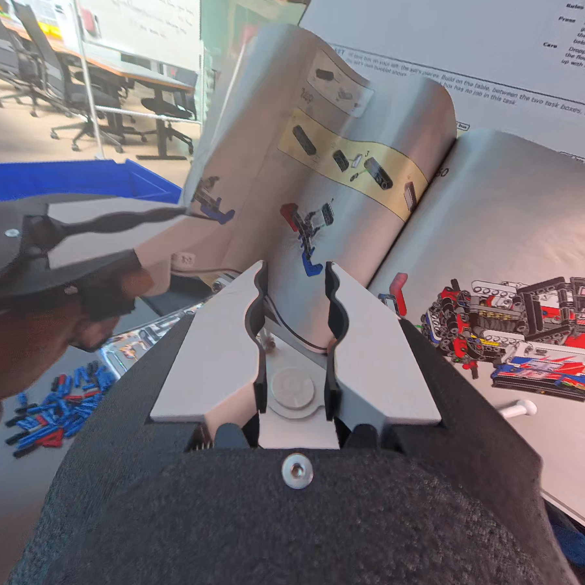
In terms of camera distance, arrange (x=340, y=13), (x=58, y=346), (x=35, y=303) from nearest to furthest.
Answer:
(x=35, y=303)
(x=58, y=346)
(x=340, y=13)

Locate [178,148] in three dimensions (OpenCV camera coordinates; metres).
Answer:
(-1.490, -1.903, 3.446)

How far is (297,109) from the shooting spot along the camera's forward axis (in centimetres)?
19.2

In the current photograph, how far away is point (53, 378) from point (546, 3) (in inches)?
22.70

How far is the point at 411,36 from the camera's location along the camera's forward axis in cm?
20.2

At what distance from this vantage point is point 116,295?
16.8 cm

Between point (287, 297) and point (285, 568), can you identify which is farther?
point (287, 297)

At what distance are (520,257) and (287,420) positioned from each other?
0.300 m

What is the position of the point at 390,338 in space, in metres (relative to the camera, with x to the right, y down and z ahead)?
(0.032, 0.015, 0.084)

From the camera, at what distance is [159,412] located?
0.214ft

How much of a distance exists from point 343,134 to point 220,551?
9.35 inches

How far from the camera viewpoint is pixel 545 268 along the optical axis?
15.6 cm

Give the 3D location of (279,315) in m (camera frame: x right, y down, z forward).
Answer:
(-0.011, 0.020, 0.233)

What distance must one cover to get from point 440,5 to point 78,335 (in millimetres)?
364

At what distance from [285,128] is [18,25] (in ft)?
17.890

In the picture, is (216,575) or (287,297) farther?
(287,297)

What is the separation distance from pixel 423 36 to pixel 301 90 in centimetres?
11.1

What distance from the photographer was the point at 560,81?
168mm

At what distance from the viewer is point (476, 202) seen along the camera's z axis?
164 millimetres

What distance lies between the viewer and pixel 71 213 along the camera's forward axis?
0.562ft

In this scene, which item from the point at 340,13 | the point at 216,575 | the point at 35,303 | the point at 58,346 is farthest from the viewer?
the point at 340,13

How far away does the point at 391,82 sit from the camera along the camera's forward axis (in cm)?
20.5

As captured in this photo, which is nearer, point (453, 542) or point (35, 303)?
point (453, 542)
